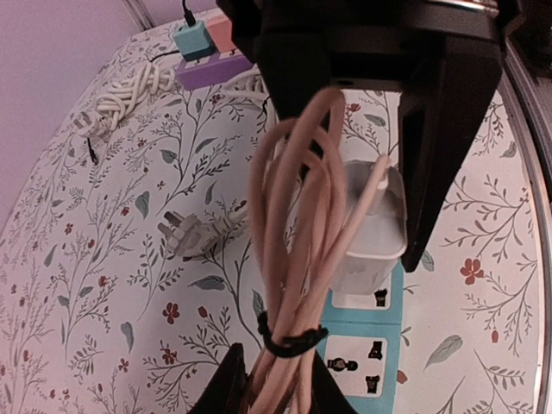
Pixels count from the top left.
### If this scene were split into depth-ordered layers for compositing, would the layer for the loose white plug at pixel <185, 234> sit above the layer for the teal power strip at pixel <366, 355>?
A) no
B) yes
A) no

### If the gripper pulled the purple power strip at pixel <216, 69> sideways toward itself, which way would the purple power strip at pixel <216, 69> slide, left or right, from the camera's view?
A) left
B) right
B) right

### To put the loose white plug at pixel <185, 234> dead centre, is aiming the camera a bit more to the left the correct fix?
A) yes
B) no
A) yes

### A caption banner slides in from one edge of the photo. From which edge, bottom or top, must it come to cover the loose white plug at pixel <185, 234> before the teal power strip at pixel <366, 355>?
A) bottom
B) top
B) top

### If you rotated this photo by 180 degrees, would the purple power strip at pixel <216, 69> be the lower of the two, compared with the teal power strip at pixel <366, 355>?
A) no
B) yes
B) yes

### With zero at the image's left edge, would a horizontal ruler reading at the loose white plug at pixel <185, 234> exceed one at the teal power strip at pixel <366, 355>?
A) no
B) yes
A) no

